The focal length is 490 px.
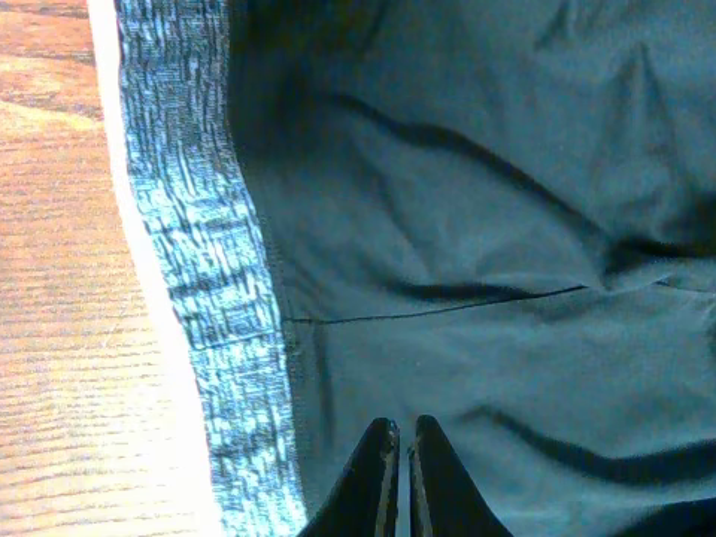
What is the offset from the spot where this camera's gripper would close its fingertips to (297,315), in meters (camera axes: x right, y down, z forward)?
(-0.030, -0.016, 0.096)

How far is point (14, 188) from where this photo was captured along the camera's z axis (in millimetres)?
182

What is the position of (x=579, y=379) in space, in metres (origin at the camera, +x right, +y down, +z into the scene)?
(0.102, 0.051, 0.216)

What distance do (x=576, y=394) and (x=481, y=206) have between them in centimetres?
10.0

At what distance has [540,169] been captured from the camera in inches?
7.82

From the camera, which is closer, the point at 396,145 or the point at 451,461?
the point at 451,461

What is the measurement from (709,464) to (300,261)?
22.5cm

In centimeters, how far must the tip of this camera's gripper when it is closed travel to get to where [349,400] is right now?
10.8

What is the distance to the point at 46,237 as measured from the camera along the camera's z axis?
0.186 m

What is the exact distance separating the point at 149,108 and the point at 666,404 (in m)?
0.254

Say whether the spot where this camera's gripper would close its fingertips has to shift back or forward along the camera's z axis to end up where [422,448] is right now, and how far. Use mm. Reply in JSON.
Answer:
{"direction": "back", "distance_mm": 17}

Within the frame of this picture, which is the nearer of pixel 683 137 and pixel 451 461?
pixel 451 461

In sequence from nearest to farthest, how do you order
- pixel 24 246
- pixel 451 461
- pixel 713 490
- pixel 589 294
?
pixel 451 461
pixel 24 246
pixel 589 294
pixel 713 490

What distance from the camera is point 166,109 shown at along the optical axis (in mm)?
167

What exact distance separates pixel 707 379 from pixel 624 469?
0.059 m

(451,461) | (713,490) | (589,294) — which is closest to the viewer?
(451,461)

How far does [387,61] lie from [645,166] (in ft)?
0.396

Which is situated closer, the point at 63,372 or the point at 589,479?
the point at 63,372

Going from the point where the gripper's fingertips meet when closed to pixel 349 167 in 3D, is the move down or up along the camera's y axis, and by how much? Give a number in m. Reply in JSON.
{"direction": "up", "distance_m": 0.072}

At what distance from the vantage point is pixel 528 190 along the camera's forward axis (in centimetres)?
19.9

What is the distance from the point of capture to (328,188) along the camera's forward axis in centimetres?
18.5

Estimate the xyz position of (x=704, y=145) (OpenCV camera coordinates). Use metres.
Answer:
(0.154, -0.055, 0.203)

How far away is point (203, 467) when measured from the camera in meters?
0.206

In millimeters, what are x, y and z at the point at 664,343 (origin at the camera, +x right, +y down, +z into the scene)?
(144, 35, 216)

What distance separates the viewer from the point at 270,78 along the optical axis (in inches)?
7.05

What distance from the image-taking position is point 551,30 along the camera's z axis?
0.623 feet

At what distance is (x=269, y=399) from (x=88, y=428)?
0.240ft
